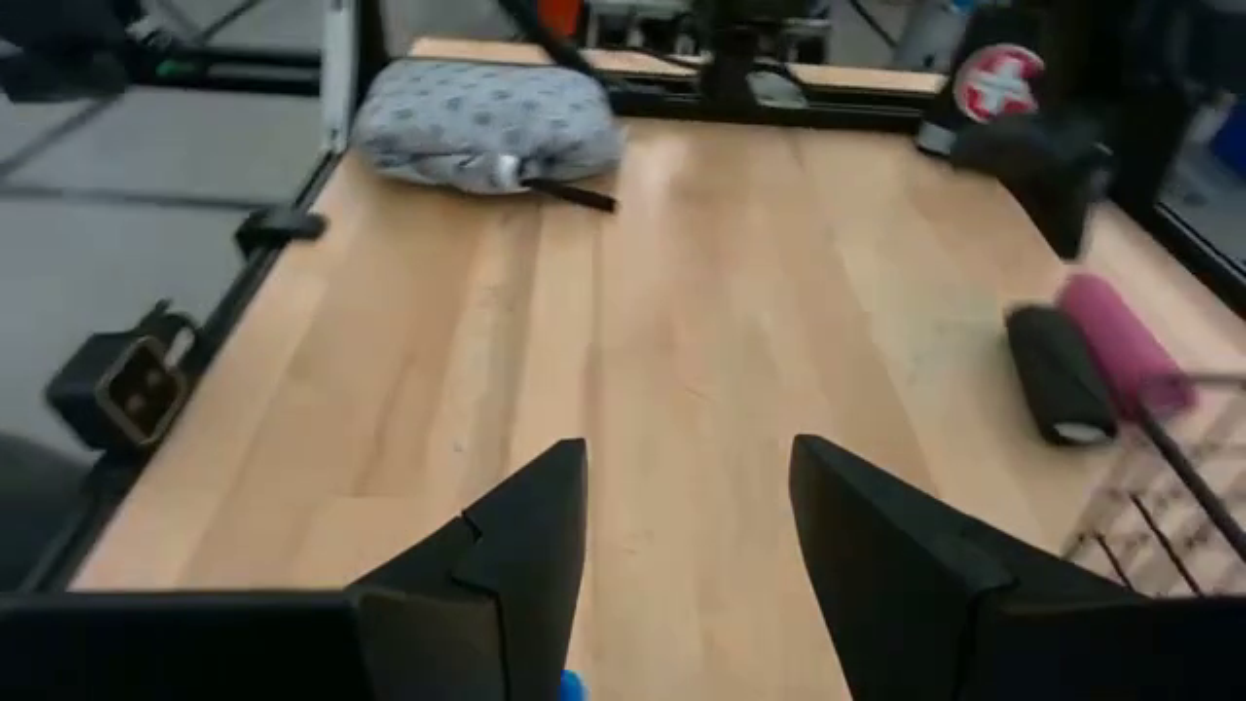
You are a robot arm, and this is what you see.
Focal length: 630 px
| the roll @ (1058,372) physical width (cm) | 4.4 |
| estimated depth of the roll @ (1058,372) (cm) | 37.5 |
